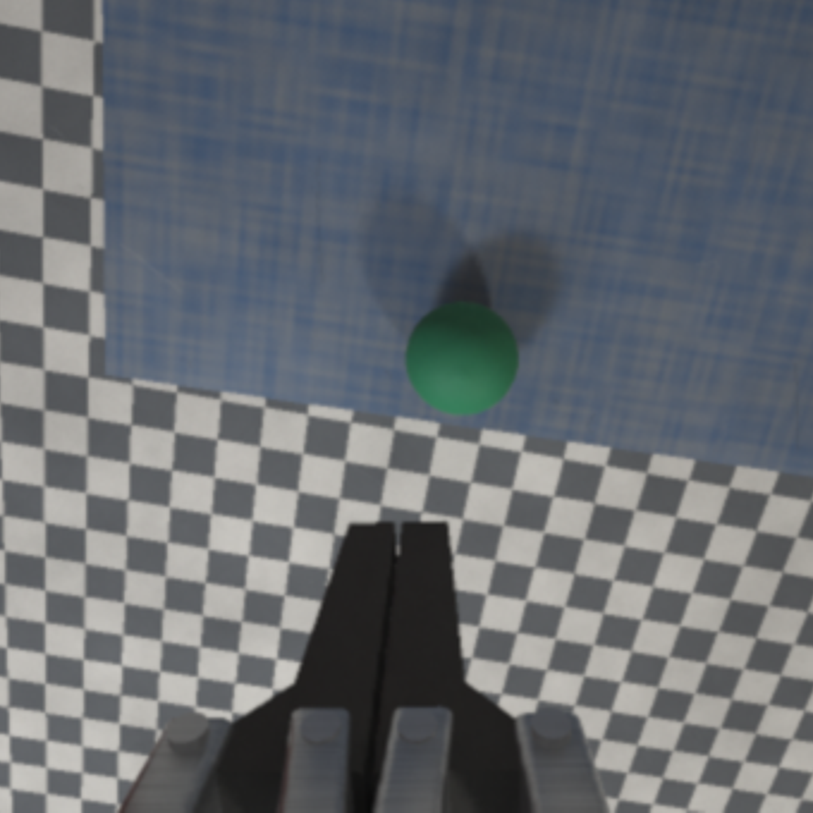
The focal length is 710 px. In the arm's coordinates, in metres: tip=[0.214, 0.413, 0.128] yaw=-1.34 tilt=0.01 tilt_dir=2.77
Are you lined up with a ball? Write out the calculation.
Ball: pixel (462, 357)
Going straight down, the gripper lands at: (422, 369)
Error right in the image ≈ 0.014 m
Error up in the image ≈ 0.005 m
Image right, in the arm's axes = (cos(yaw), sin(yaw)) = (cos(-1.34), sin(-1.34)) = (0.229, -0.973)
Image up, in the arm's axes = (-sin(yaw), cos(yaw)) = (0.973, 0.229)
Move = error right × image right + error up × image up = 0.014 × (0.229, -0.973) + 0.005 × (0.973, 0.229) = (0.008, -0.012) m
New position = tip + move = (0.214, 0.413) + (0.008, -0.012) = (0.222, 0.401) m
Length of the move = √(0.008² + (-0.012)²) = 0.014 m
Lined up (within 0.02 m)? 0.014 < 0.02, so yes
